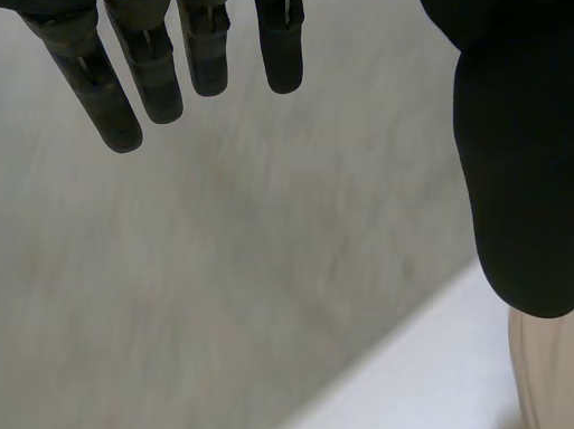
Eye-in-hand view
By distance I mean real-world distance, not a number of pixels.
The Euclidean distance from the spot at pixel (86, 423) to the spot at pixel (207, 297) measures 23.0 cm.
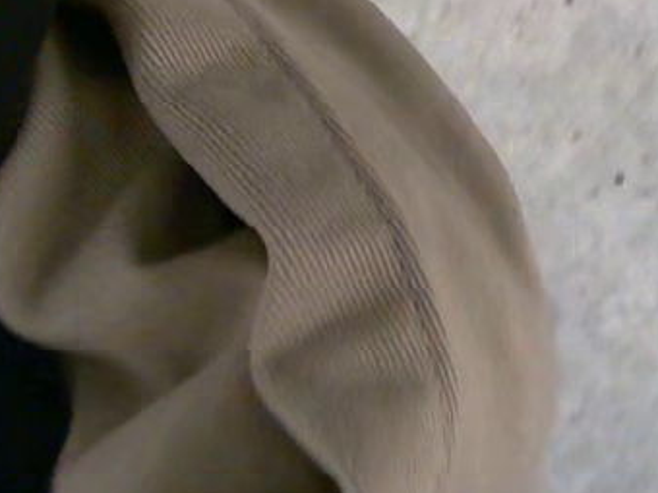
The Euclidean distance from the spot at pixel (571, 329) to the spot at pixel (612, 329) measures 2.8 cm.
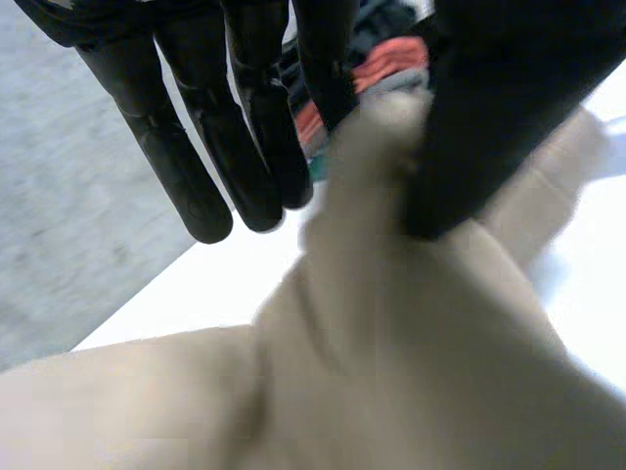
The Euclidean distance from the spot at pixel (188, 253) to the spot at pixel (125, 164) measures 19.2 cm.
